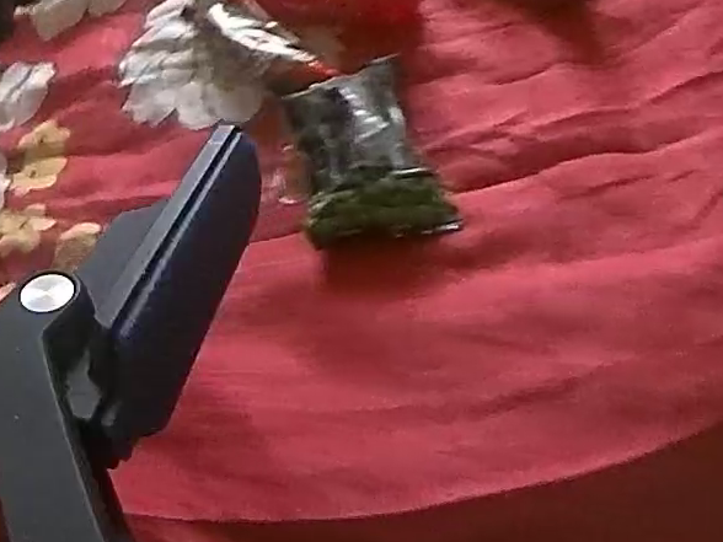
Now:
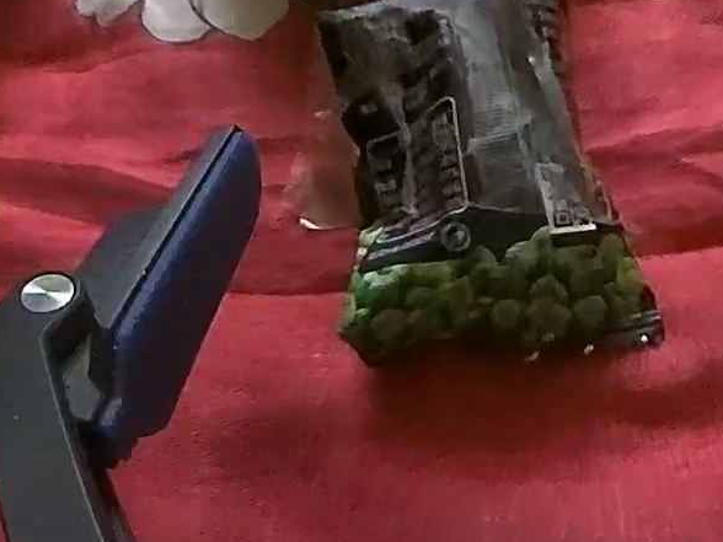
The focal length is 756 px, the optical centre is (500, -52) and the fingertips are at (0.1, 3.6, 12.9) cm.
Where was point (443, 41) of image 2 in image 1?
[344, 98]
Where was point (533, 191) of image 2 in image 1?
[389, 156]
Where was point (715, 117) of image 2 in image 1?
[488, 125]
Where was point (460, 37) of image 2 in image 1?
[352, 95]
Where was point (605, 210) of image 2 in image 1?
[426, 166]
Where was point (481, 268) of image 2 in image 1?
[367, 190]
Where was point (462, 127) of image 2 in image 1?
[354, 131]
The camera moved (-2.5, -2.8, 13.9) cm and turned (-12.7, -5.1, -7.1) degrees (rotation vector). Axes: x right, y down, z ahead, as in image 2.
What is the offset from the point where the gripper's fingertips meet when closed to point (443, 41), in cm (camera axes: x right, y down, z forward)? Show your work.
Same point in image 1: (344, 98)
Lens distortion: small
Without the rotation = (344, 98) rotated by (12.7, 5.1, 7.1) degrees = (409, -88)
Parallax in y = -88 - 41 = -129 px
Pixels from centre = -88 - (-52) = -36 px
Depth = (focal length · move down - pixels from centre · move ahead) / parallax = (756 · (-2.8) - (-36) · 13.9) / (-129) = (-2116.8 - (-500.4)) / (-129) = -1616.4 / (-129) = 12.5 cm
Right of the camera = (x - centre x) · depth / focal length = (443 - 500) · 12.5 / 756 = -0.9 cm
Down from the camera = (y - centre y) · depth / focal length = (41 - (-52)) · 12.5 / 756 = 1.5 cm
Offset = (right, down, depth) - fingertips = (-0.9, 1.5, 12.5) - (0.1, 3.6, 12.9) = (-1.0, -2.1, -0.4) cm
Between the fingers? no
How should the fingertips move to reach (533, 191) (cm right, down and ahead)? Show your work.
Same point in image 1: (389, 156)
Lens distortion: small
Without the rotation = (389, 156) rotated by (12.7, 5.1, 7.1) degrees = (446, -28)
Parallax in y = -28 - 191 = -219 px
Pixels from centre = -28 - (-52) = 24 px
Depth = (focal length · move down - pixels from centre · move ahead) / parallax = (756 · (-2.8) - 24 · 13.9) / (-219) = (-2116.8 - 333.6) / (-219) = -2450.4 / (-219) = 11.2 cm
Right of the camera = (x - centre x) · depth / focal length = (533 - 500) · 11.2 / 756 = 0.5 cm
Down from the camera = (y - centre y) · depth / focal length = (191 - (-52)) · 11.2 / 756 = 3.6 cm
Offset = (right, down, depth) - fingertips = (0.5, 3.6, 11.2) - (0.1, 3.6, 12.9) = (0.4, 0.0, -1.7) cm
Between the fingers? yes
